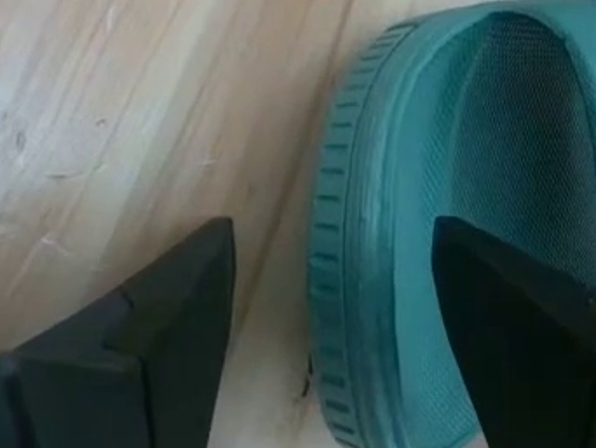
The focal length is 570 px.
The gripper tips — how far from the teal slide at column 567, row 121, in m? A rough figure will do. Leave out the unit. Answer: 0.07
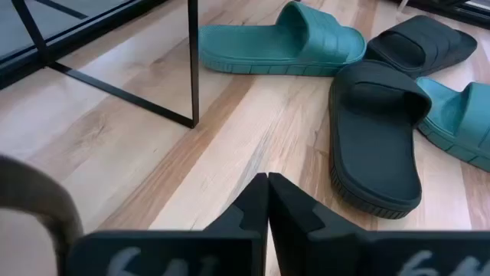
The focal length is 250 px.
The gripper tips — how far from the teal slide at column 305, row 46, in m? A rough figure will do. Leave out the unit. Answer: 0.26
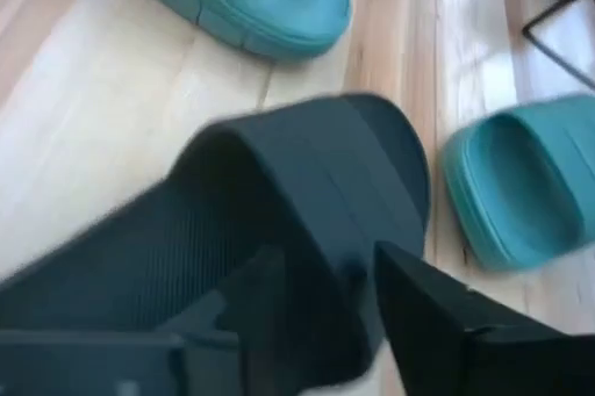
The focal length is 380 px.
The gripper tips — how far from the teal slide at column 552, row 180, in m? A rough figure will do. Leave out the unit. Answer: 0.18
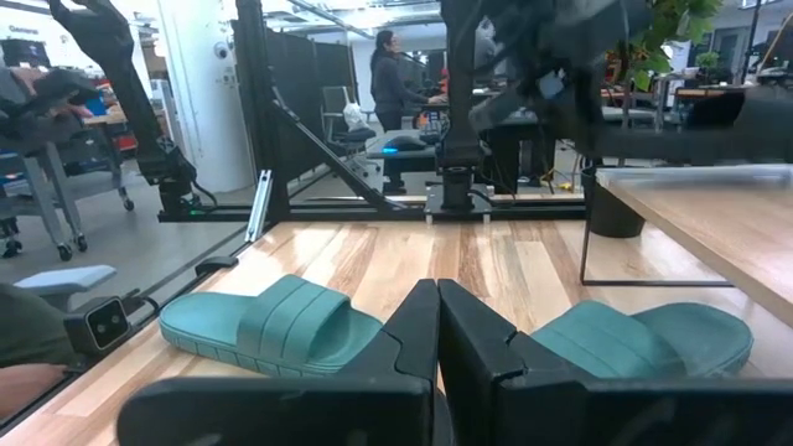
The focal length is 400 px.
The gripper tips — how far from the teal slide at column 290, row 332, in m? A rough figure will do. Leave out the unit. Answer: 0.28
